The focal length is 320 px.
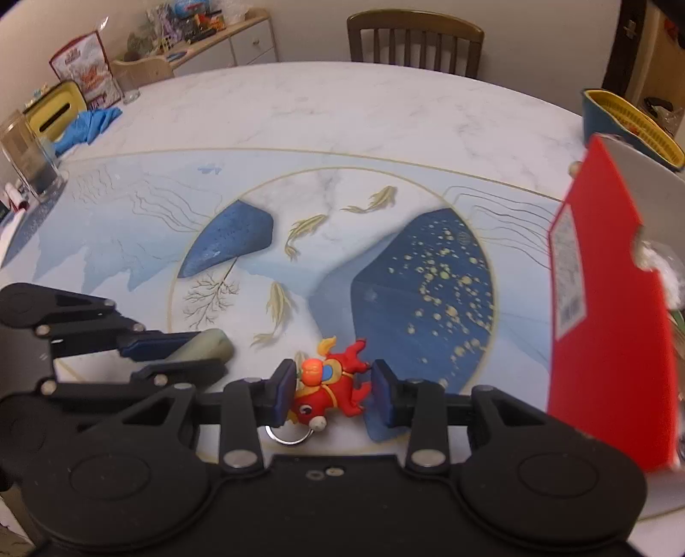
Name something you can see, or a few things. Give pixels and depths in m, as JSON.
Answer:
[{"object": "desk", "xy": [343, 112], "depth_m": 0.357}]

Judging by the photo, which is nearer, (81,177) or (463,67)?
(81,177)

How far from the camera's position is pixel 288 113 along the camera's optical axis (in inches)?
14.50

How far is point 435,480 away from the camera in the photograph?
5.1 cm

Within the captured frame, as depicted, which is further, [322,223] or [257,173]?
[257,173]

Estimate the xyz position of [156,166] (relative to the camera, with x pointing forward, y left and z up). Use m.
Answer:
(0.342, 0.233, 0.163)

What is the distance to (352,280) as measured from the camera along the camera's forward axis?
8.87 inches

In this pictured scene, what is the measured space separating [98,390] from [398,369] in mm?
167

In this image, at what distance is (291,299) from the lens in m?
0.221

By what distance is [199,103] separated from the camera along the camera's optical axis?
1.424 feet

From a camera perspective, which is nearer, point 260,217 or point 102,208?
point 260,217

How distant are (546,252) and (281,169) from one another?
10.25 inches

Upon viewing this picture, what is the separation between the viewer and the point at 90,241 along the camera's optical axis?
28.4cm

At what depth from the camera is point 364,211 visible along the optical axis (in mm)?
260

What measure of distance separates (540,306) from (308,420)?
182 mm

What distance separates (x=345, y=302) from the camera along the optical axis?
21.7 cm

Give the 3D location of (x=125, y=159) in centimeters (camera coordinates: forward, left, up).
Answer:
(37.2, 31.8, 20.0)

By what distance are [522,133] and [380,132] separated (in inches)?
7.50
